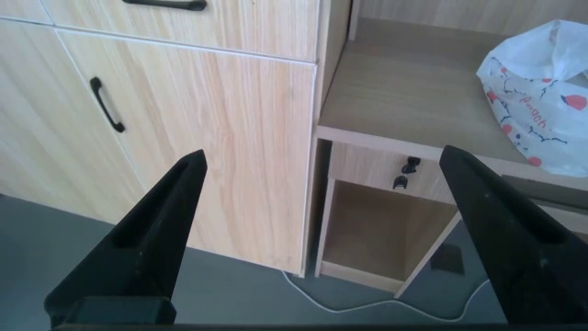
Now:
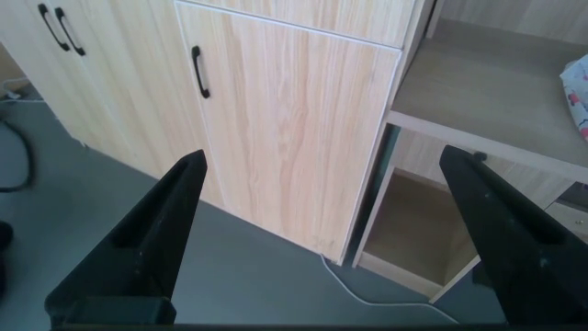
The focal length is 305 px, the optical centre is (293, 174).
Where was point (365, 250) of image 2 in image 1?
[324, 259]
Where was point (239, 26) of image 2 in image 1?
[137, 52]
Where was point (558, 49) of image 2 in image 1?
[472, 40]
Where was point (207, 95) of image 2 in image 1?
[121, 128]
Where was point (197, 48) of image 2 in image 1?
[96, 79]
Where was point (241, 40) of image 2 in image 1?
[143, 67]
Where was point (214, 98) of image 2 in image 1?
[130, 131]
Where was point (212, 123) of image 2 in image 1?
[136, 157]
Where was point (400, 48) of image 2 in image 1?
[313, 62]
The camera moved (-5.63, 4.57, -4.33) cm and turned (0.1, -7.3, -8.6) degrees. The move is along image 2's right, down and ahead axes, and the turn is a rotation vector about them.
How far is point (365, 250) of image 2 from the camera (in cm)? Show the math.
Same point in image 1: (324, 259)
Lens distortion: small
Corrected for the turn = (324, 259) rotated by (-0.1, 7.3, 8.6) degrees = (350, 268)
Disparity in y = 268 − 250 = 18 px
Pixels from centre = 268 − 174 = 94 px
Depth = (focal length × move down − pixels from centre × move ahead) ÷ disparity = (305 × 4.57 − 94 × (-4.33)) ÷ 18 = (1393.85 − (-407.02)) ÷ 18 = 1800.87 ÷ 18 = 100.0 cm
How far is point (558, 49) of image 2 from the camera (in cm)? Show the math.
Same point in image 1: (472, 40)
Lens distortion: small
Corrected for the turn = (472, 40) rotated by (-0.1, 7.3, 8.6) degrees = (549, 62)
Disparity in y = 62 − 49 = 13 px
Pixels from centre = 62 − 174 = -112 px
Depth = (focal length × move down − pixels from centre × move ahead) ÷ disparity = (305 × 4.57 − (-112) × (-4.33)) ÷ 13 = (1393.85 − 484.96) ÷ 13 = 908.89 ÷ 13 = 69.9 cm
